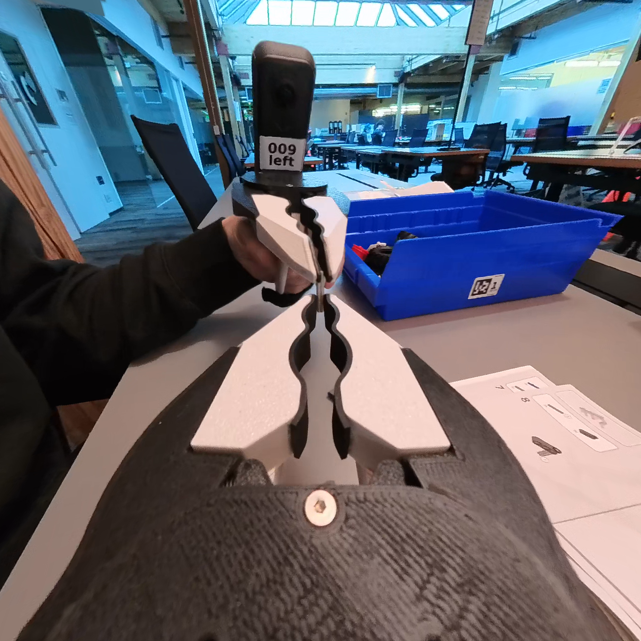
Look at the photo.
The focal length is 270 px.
(1) From this vantage point, how far off is the blue bin near [485, 260]? Answer in a sentence.
Solution: The blue bin near [485, 260] appears at a camera distance of 0.30 m.
(2) Can you tell how far point [573, 95] is from the camera? Answer in a sentence.
Solution: The estimated depth of point [573, 95] from the camera is 4.87 m.
(3) How long would a straight line from the blue bin near [485, 260] to point [259, 493] be? Answer in a sentence.
Solution: Measured in 3D, the distance from the blue bin near [485, 260] to point [259, 493] is 0.33 m.
(4) Depth of point [135, 151] minus depth of point [602, 230]? Answer in a sentence.
Solution: Point [135, 151] is more remote from the camera than point [602, 230] by 4.23 m.
